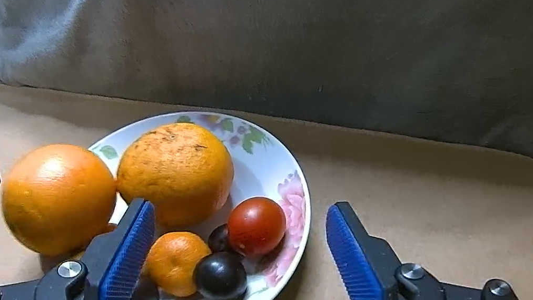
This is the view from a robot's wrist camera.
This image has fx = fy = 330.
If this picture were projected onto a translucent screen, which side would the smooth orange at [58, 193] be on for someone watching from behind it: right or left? Right.
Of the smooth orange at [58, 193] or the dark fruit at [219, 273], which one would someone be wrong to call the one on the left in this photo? The dark fruit.
